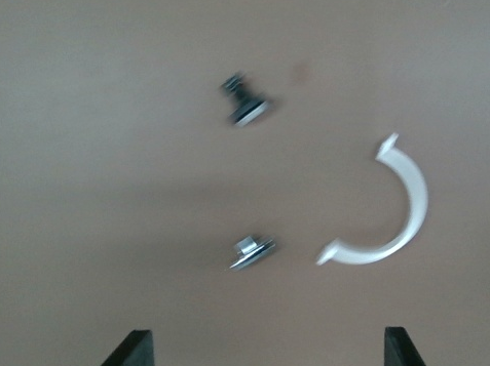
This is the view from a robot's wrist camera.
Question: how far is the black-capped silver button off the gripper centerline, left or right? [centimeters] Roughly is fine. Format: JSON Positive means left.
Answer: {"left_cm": 6}

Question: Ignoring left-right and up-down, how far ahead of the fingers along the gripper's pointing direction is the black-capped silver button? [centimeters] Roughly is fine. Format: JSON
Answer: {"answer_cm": 39}

